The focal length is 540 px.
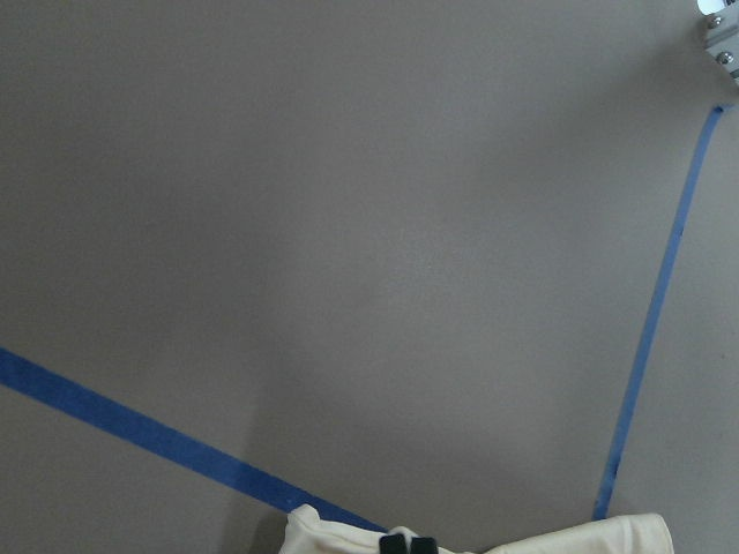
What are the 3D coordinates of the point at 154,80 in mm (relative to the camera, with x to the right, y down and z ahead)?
(-83, -77, 207)

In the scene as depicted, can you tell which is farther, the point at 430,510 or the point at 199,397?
the point at 430,510

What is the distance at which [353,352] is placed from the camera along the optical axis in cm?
23.3

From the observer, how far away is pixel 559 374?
286mm

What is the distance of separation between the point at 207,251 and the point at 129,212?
31 mm

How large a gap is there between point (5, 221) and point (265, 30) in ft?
0.42

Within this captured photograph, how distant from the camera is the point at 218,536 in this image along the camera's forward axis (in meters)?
0.20

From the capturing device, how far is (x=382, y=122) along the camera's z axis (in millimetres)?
253

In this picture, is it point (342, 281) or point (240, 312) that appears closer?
point (240, 312)

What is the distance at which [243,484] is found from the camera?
205 mm

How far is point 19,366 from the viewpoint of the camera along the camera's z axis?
178 millimetres

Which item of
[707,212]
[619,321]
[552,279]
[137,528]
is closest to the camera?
[137,528]

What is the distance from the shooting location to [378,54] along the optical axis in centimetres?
25.6

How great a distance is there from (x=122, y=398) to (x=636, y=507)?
0.905ft

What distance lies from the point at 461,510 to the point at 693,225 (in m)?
0.25

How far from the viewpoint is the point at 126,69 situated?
0.666 feet

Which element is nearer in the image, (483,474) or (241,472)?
(241,472)

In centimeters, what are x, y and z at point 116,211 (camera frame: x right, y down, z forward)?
(-9.3, -2.5, 19.6)

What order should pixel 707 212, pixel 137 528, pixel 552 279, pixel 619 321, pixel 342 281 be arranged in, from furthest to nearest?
pixel 707 212 > pixel 619 321 > pixel 552 279 > pixel 342 281 > pixel 137 528

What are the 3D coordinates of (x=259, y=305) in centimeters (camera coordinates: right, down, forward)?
(-4.5, 1.0, 21.7)

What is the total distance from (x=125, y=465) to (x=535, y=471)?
0.625 ft

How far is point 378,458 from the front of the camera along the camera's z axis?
0.757 feet

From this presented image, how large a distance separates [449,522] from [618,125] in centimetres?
25.2
